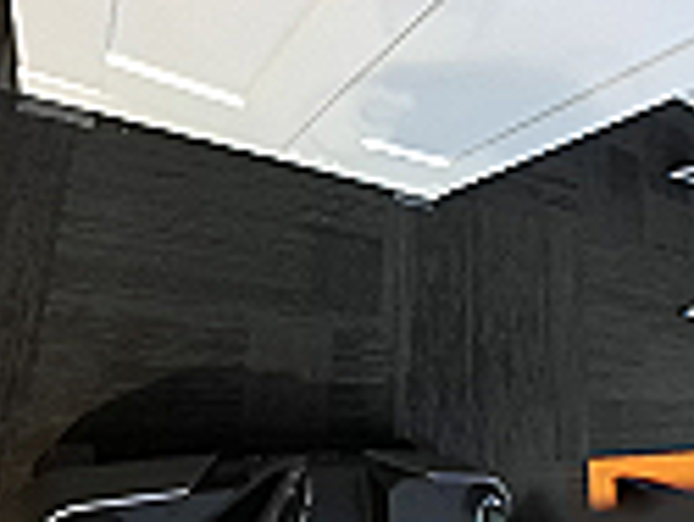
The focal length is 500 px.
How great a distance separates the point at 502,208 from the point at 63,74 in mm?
1014

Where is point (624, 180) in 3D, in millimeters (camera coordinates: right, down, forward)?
(942, -273, 1657)

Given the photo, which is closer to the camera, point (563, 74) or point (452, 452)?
point (563, 74)

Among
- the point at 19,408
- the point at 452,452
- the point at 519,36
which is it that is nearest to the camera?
the point at 519,36

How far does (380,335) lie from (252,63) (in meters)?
0.60

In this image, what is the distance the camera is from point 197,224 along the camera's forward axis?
35.32 inches

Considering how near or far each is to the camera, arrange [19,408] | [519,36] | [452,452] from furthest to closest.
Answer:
[452,452] → [19,408] → [519,36]

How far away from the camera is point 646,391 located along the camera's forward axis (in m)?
1.50

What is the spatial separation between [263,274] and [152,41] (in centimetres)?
43.4

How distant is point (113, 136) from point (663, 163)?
184.3 cm

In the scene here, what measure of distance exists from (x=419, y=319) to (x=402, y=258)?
0.14 meters

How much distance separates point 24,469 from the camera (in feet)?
2.33

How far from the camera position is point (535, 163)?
1424 millimetres

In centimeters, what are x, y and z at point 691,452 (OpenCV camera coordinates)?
(111.9, 62.3, 155.0)

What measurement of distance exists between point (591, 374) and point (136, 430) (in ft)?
3.90

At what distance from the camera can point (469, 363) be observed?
1.16 m

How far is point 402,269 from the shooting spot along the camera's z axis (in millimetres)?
1110

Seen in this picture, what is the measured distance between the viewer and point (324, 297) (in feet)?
3.28

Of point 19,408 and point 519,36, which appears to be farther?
point 19,408

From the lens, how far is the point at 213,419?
0.85 meters

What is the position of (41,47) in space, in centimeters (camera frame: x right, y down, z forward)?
(-40.3, -28.2, 67.7)

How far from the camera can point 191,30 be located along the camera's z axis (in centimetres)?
61.7

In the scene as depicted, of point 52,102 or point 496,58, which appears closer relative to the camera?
point 496,58
